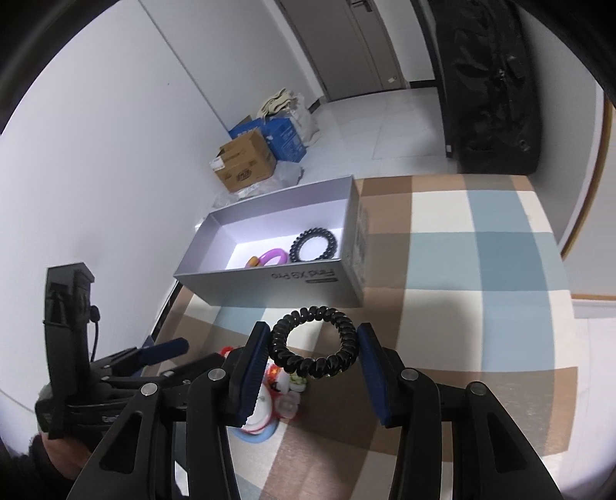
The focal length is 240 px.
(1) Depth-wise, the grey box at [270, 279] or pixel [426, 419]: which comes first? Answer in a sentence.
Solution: Out of the grey box at [270, 279] and pixel [426, 419], closest to the camera is pixel [426, 419].
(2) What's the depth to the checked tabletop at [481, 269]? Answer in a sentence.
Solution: The depth of the checked tabletop at [481, 269] is 158 mm.
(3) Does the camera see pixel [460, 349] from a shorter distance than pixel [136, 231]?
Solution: yes
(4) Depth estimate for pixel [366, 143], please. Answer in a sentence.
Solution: The scene depth at pixel [366, 143] is 1216 mm.
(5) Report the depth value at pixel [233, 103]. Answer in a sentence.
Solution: The range from the camera to pixel [233, 103] is 1157 mm.
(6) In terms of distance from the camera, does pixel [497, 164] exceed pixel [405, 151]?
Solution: no
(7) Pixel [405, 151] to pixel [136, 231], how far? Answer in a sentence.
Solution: Pixel [405, 151] and pixel [136, 231] are 1305 mm apart.
